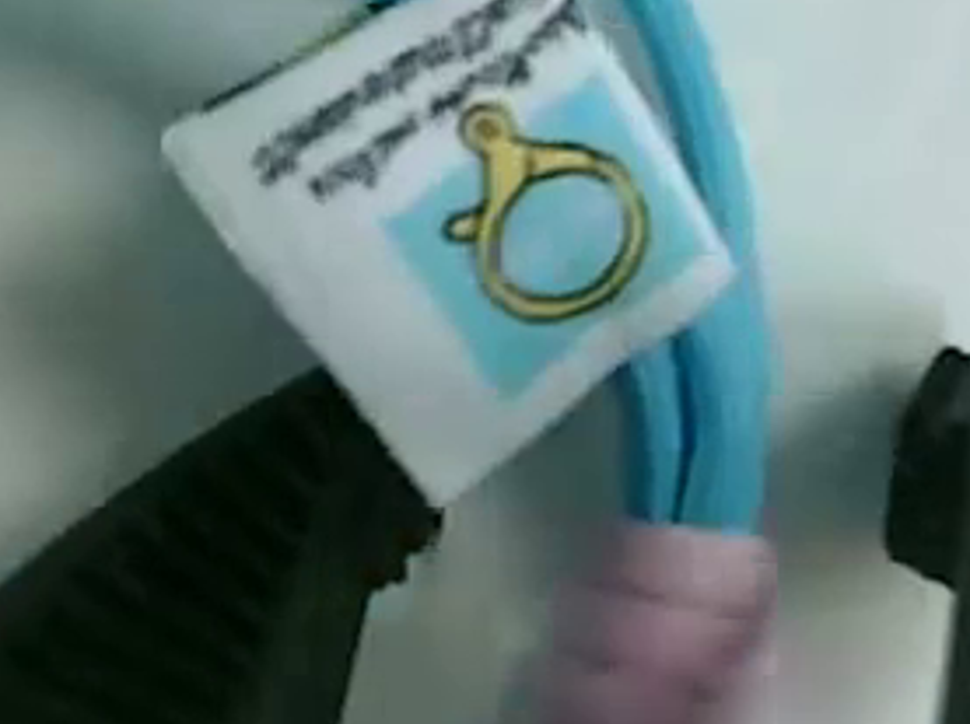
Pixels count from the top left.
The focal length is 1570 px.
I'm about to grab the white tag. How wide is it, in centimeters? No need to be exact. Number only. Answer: 3
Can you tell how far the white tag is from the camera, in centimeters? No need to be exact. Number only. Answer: 12
